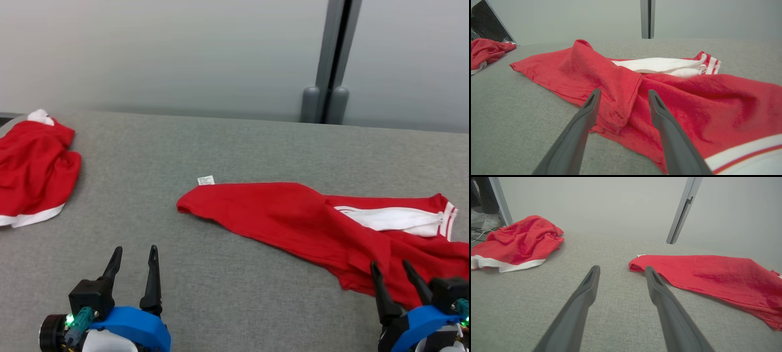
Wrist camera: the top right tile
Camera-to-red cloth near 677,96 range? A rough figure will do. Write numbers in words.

Thirteen centimetres

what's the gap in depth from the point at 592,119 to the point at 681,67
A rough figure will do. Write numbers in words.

Eight centimetres

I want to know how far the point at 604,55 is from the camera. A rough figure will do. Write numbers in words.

Twenty-eight centimetres

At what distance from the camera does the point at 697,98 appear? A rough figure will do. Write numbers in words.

Twelve centimetres

